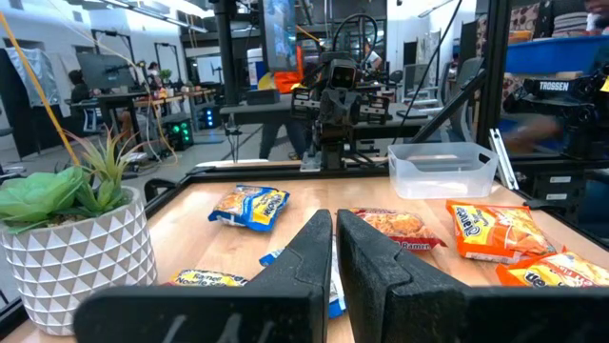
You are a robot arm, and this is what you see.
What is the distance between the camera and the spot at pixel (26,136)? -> 4.56 metres
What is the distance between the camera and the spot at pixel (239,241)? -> 0.49 metres
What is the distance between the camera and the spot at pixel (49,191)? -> 0.30 metres
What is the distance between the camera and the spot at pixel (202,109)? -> 5.43 metres
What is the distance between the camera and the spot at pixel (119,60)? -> 4.10 metres
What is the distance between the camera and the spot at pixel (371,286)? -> 0.07 metres
